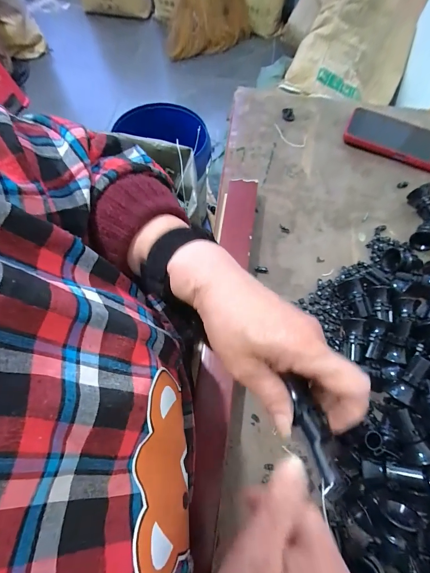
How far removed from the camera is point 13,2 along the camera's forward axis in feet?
4.756

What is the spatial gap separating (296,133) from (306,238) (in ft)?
0.653

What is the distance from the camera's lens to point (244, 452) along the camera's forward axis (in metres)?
0.269

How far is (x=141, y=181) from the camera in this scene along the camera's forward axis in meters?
0.247

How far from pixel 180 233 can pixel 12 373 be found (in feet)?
0.468

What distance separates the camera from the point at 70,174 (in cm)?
23.1

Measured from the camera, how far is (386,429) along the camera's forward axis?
0.259m

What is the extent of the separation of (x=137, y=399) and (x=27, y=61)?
2.222 m

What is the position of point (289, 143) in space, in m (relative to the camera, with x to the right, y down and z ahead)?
(0.119, -0.222, 0.461)

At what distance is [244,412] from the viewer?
0.934 feet

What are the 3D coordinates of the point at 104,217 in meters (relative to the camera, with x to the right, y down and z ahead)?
(-0.083, -0.051, 0.225)

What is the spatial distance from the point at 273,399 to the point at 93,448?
0.113m

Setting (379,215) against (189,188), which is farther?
(189,188)

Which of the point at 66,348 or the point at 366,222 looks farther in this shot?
the point at 366,222

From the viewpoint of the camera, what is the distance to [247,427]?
279 mm

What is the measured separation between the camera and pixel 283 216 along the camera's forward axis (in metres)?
0.396

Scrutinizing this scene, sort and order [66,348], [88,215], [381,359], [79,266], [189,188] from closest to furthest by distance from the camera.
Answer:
[66,348] < [79,266] < [88,215] < [381,359] < [189,188]

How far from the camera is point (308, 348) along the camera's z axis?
0.547 ft

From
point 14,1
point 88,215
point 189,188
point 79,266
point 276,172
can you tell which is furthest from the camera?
point 14,1

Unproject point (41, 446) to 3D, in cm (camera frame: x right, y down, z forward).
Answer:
(-7.6, 7.1, 12.3)

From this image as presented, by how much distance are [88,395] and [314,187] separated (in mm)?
401

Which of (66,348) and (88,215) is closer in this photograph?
(66,348)

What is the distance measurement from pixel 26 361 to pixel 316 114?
540 millimetres
